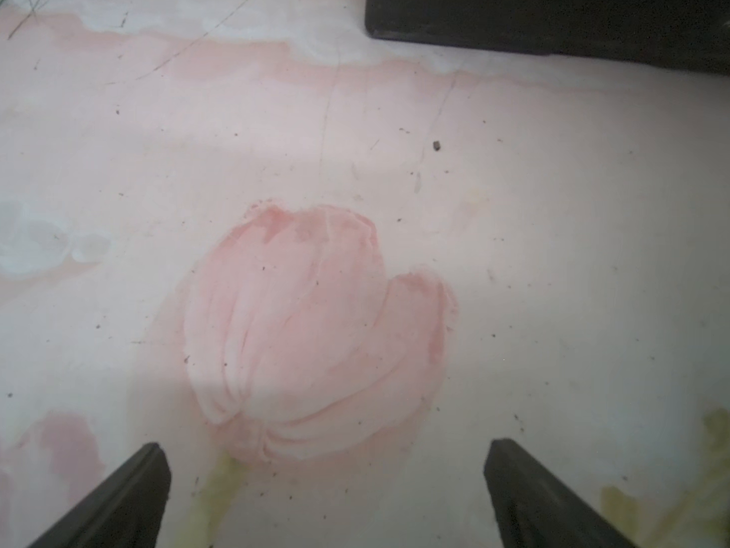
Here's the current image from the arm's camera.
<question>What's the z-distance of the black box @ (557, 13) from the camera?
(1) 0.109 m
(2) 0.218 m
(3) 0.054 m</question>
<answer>2</answer>
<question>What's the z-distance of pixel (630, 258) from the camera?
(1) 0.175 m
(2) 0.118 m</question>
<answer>1</answer>
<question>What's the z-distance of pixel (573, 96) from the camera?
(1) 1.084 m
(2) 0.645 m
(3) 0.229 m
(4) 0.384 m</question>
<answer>3</answer>
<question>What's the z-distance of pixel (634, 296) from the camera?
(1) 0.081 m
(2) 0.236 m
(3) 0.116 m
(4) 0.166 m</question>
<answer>4</answer>
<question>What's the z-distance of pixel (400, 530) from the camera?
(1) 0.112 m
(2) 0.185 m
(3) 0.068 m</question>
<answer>1</answer>
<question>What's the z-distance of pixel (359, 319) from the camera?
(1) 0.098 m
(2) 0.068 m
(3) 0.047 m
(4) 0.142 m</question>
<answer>4</answer>
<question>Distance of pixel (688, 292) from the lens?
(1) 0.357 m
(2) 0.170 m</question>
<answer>2</answer>
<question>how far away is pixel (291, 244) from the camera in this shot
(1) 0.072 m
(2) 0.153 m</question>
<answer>2</answer>
